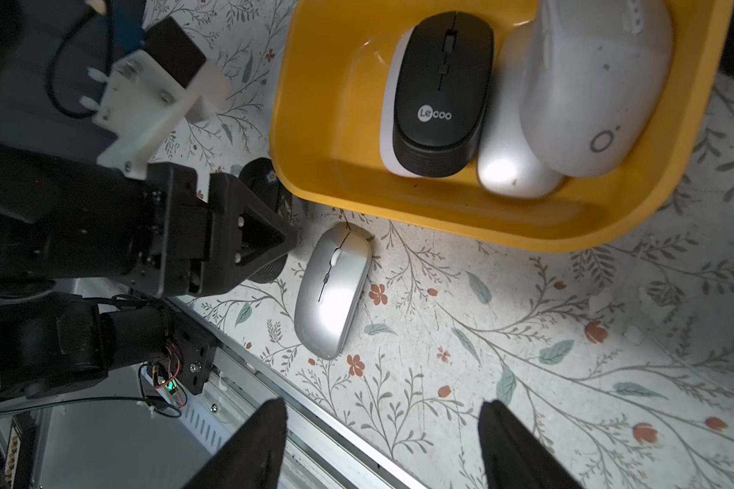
The distance from the black mouse located at (x=441, y=88) to the grey mouse located at (x=336, y=271) is 15 centimeters.
The longest visible dimension of the grey mouse located at (x=336, y=271) is 11 centimeters.
Measured from the camera, the closer of the black mouse located at (x=441, y=88) and the grey mouse located at (x=336, y=271) is the black mouse.
The camera is separated from the white mouse located at (x=595, y=71) by 13 centimeters.
